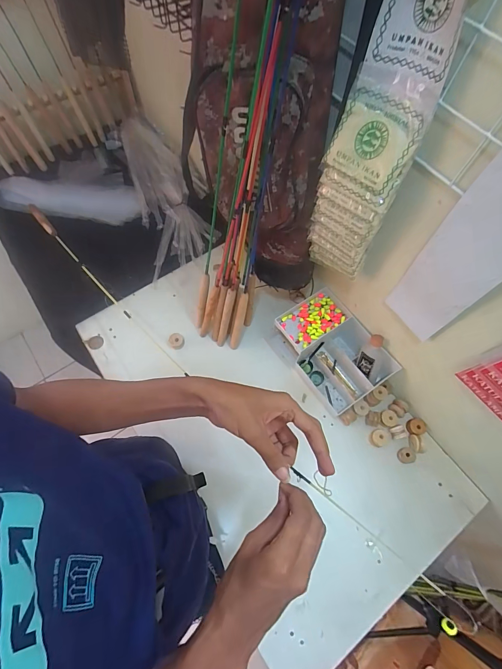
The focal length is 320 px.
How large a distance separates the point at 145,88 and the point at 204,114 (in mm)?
1193

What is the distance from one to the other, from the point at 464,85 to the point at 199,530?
0.611 m

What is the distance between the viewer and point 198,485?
0.569 m

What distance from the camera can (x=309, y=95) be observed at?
357mm

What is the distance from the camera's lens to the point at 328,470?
335mm

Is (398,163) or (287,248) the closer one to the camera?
(398,163)

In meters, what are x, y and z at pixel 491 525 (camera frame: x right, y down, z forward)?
(0.498, 0.396, 0.653)

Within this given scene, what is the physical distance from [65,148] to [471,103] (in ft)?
3.579

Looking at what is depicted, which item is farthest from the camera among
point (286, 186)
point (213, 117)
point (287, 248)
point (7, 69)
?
point (7, 69)

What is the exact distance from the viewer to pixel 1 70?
2.477ft

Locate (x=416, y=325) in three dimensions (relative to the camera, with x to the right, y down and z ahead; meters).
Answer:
(0.267, -0.015, 0.509)

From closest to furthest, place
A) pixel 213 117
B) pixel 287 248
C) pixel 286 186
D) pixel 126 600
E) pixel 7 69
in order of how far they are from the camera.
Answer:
pixel 126 600 < pixel 213 117 < pixel 286 186 < pixel 287 248 < pixel 7 69

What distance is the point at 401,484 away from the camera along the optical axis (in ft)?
2.051

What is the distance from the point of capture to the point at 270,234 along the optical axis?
549 millimetres

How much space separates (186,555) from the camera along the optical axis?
1.319 feet

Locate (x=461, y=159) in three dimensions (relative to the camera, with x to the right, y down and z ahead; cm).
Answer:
(22.4, -18.7, 33.5)

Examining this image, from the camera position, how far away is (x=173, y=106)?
132.3 cm

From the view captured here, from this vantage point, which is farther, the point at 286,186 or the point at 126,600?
the point at 286,186

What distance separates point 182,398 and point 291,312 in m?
0.380

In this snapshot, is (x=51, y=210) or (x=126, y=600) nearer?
(x=126, y=600)

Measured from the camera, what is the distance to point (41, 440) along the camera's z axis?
29.8 cm

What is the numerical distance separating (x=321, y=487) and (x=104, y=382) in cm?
45.9

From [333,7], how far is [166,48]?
39.63 inches
